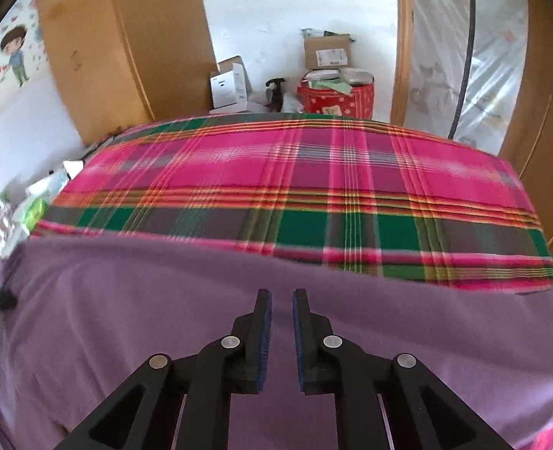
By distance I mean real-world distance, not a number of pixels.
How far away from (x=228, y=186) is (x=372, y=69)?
1062 millimetres

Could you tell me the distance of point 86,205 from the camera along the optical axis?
0.863ft

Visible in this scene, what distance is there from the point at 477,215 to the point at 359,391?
8.61 inches

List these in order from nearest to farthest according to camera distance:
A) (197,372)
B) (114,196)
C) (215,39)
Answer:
1. (197,372)
2. (114,196)
3. (215,39)

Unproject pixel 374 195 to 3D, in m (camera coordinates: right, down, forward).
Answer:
(0.089, -0.028, 0.202)

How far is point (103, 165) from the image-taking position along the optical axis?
13.17 inches

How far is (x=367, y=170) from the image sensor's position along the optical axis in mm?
226

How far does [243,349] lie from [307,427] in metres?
0.071

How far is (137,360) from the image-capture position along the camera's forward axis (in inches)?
4.70

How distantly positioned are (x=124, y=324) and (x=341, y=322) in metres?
0.152

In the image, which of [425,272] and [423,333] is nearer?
[423,333]

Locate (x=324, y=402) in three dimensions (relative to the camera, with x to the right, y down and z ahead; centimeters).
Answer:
(2.5, 9.5, 9.9)

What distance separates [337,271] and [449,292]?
0.274ft

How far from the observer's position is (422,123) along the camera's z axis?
3.920 feet

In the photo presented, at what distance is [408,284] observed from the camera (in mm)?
135

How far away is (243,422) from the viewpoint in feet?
0.321

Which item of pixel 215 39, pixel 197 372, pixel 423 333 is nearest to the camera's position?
pixel 197 372

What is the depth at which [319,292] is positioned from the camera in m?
0.141

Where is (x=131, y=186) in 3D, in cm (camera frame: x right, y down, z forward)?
(-19.2, -5.3, 26.8)

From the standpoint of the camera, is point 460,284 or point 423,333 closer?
point 423,333

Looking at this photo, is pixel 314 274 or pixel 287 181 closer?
pixel 314 274

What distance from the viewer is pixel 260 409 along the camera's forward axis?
0.337ft

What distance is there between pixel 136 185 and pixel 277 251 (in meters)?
0.215
